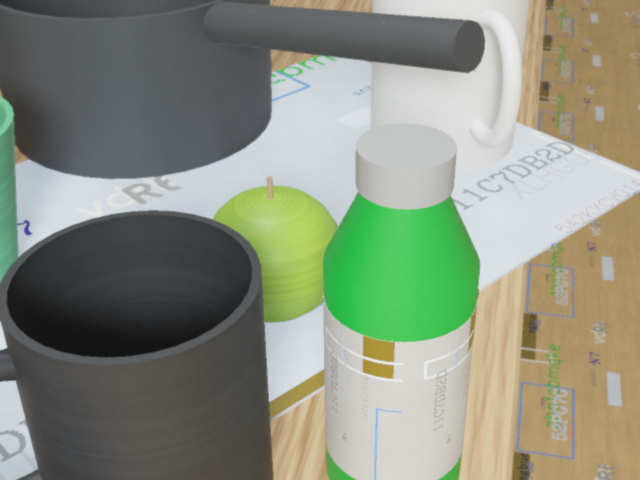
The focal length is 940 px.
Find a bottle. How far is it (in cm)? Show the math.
Position in the image: (399, 313)
Edge pixels: (323, 301), (476, 301)
Apparent size = 476 − 323 = 153 px
Actual size ≈ 4.9 cm
Depth = focal length × actual size ÷ apparent size = 940 × 4.9 ÷ 153 = 30.1 cm
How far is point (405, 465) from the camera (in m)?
0.32
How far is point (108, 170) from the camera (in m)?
0.53
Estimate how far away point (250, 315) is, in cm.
28.2
